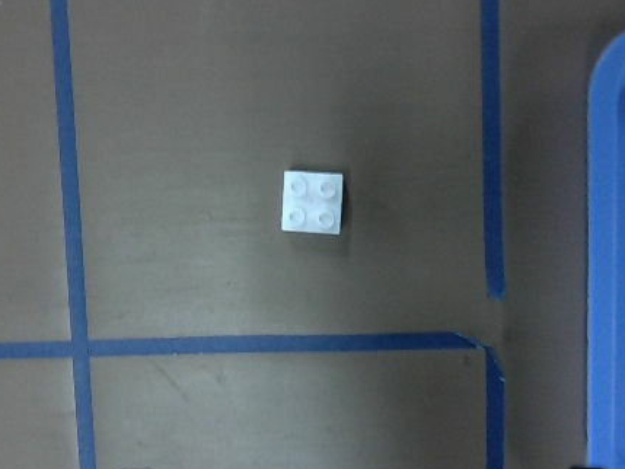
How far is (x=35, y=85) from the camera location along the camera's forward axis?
1.257 ft

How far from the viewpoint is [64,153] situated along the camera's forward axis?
1.268 ft

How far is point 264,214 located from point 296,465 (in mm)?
150

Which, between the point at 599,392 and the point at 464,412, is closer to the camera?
the point at 599,392

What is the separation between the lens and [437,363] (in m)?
0.39

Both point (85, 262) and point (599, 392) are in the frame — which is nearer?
point (599, 392)

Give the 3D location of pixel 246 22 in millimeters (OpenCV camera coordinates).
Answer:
(-36, -118, 375)

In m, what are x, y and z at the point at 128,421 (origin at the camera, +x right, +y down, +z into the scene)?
(-0.109, 0.111, 0.401)

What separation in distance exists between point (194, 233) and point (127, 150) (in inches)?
2.39

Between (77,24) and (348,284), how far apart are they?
0.696 feet

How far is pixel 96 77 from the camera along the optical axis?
1.252 feet

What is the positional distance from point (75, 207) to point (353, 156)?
16.3 centimetres

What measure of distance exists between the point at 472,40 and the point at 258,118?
0.13 m

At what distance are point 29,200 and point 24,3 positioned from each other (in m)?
0.11

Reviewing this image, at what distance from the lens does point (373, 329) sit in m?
0.39

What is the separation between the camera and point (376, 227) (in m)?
0.38

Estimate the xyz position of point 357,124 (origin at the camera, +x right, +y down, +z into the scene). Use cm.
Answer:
(2.5, -6.2, 37.9)

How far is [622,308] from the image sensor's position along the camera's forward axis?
380mm

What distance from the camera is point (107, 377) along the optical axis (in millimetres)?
399

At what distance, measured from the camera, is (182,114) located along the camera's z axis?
1.253ft
